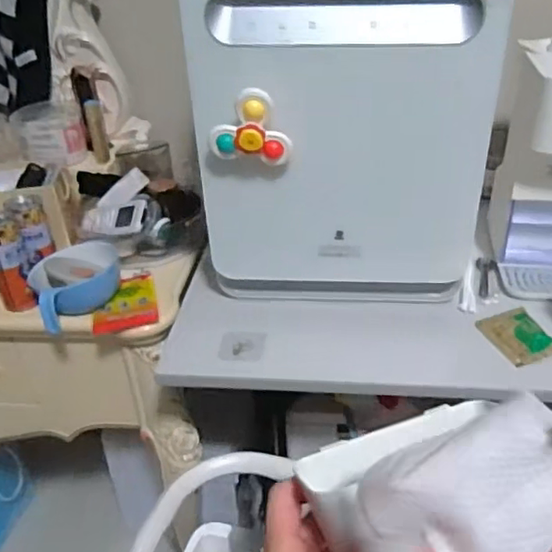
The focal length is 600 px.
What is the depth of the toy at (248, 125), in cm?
66.0
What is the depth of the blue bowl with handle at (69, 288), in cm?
81.3
